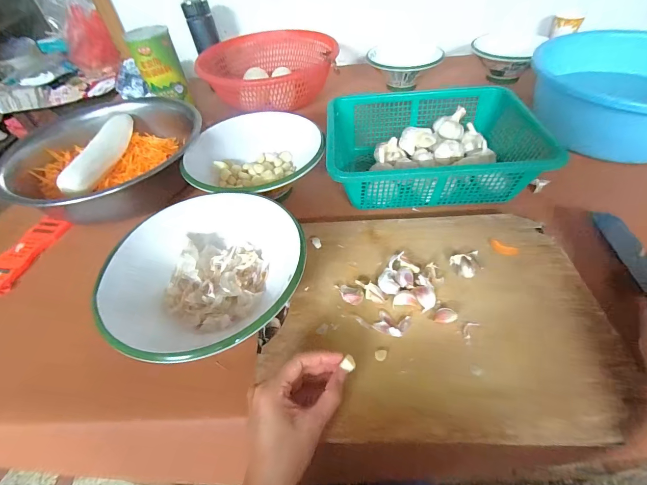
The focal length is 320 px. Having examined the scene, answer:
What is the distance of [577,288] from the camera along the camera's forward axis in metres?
0.380

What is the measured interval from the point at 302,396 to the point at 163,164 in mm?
415

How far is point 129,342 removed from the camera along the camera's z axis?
438 millimetres

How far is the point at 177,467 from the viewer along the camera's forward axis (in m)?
0.471

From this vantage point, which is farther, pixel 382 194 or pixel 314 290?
pixel 382 194

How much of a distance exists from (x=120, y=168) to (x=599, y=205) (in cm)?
122.8

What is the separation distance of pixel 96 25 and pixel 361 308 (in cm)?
110.6

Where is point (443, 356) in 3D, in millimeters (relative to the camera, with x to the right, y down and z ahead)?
(132, 125, 350)

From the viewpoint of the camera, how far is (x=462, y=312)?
1.254ft

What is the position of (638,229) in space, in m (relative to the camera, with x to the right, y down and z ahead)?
(0.841, -0.035, 0.856)

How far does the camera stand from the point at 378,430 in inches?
12.19

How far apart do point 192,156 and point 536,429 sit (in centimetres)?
58.8

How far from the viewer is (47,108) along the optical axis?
1.008 m

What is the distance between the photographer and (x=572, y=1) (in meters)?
1.196

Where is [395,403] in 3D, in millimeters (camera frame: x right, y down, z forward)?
(73, 163, 324)

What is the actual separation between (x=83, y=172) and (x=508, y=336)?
0.707 metres

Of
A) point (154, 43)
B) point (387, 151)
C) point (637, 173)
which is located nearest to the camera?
point (387, 151)

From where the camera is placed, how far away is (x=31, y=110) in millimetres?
1012

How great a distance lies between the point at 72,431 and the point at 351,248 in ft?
1.455

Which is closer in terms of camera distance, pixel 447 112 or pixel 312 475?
pixel 312 475

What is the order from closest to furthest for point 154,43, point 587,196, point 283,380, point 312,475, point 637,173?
point 283,380, point 312,475, point 154,43, point 637,173, point 587,196

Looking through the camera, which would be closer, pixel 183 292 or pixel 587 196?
pixel 183 292

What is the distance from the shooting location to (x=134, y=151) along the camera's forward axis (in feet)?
2.106
